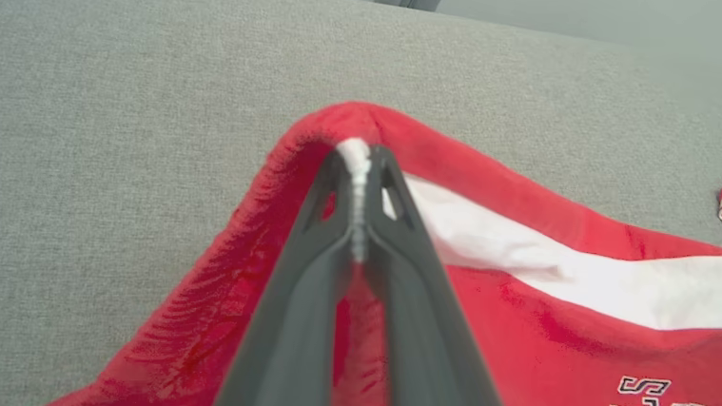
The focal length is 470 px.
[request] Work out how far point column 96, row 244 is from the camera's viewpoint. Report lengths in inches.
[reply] Roughly 9.5 inches
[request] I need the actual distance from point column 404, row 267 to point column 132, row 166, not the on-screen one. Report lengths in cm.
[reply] Roughly 23.8 centimeters
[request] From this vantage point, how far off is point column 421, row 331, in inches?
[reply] Roughly 2.6 inches
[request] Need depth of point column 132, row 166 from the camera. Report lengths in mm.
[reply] Roughly 264 millimeters
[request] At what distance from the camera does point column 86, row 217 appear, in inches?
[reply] Roughly 9.7 inches
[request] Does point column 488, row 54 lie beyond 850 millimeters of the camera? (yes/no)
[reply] No
